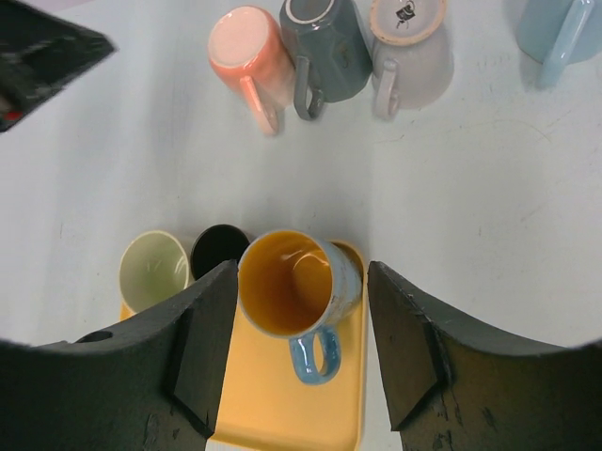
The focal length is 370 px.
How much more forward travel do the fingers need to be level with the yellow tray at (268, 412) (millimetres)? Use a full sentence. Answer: The forward distance from the fingertips along the approach axis to the yellow tray at (268, 412) is 12 millimetres.
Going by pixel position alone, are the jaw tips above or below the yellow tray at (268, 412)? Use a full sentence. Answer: In the picture, the jaw tips are above the yellow tray at (268, 412).
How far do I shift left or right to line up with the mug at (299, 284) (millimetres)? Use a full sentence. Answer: Seen from the wrist camera, the mug at (299, 284) is offset from the fingertips by 5 millimetres to the left.
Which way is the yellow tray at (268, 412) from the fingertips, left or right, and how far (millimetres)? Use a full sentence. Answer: Centering the tool tip on the yellow tray at (268, 412) calls for a sideways translation of 38 millimetres to the left.
